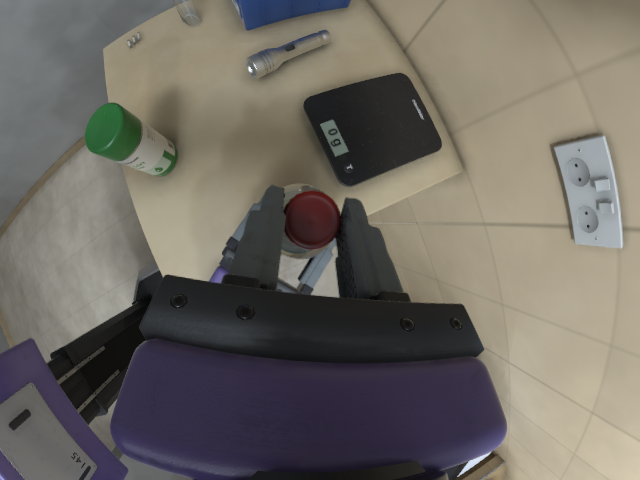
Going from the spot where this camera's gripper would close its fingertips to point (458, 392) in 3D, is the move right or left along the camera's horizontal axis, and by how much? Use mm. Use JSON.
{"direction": "right", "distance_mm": 39}

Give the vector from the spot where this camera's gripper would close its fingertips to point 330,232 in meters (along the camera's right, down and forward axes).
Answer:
(0.011, 0.012, -0.009)

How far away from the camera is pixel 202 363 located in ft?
0.149

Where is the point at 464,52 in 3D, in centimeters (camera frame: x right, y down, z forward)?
(23.3, -30.2, 29.0)

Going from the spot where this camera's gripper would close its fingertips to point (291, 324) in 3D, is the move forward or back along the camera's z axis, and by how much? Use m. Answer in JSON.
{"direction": "back", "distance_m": 0.093}

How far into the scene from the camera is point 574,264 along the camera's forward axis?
0.259m

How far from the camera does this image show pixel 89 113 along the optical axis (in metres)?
0.893

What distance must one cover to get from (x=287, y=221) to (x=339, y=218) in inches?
1.15

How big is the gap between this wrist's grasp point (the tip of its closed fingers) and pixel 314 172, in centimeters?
27.3

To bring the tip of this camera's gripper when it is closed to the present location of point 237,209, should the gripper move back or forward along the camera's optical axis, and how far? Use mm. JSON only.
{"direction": "forward", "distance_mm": 243}

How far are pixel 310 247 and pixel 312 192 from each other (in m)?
0.031

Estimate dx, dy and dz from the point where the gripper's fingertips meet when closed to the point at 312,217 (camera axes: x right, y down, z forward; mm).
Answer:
(1, 4, -11)

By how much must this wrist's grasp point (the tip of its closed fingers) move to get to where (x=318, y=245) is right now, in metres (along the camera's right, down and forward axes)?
(0.004, 0.019, -0.009)

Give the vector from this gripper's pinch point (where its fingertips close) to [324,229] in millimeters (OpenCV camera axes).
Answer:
(8, 10, -9)

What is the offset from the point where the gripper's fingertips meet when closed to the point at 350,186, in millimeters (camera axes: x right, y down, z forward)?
(54, -69, 248)

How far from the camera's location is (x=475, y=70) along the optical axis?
294 millimetres

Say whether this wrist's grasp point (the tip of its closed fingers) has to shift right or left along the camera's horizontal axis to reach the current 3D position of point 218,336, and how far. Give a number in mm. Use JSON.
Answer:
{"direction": "left", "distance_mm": 18}

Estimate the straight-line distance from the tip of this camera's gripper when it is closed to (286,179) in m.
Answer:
0.268

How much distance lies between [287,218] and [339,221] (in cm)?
2.9

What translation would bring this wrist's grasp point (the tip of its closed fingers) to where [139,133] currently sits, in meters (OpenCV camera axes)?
(-0.217, -0.114, 0.090)
